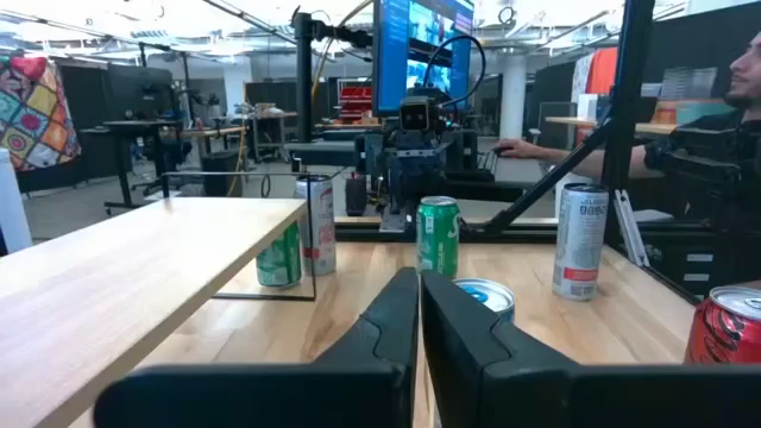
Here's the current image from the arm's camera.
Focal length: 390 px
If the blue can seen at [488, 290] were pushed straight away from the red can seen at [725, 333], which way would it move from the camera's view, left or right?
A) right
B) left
B
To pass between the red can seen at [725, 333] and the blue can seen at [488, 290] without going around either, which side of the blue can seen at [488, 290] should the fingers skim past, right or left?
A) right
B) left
A
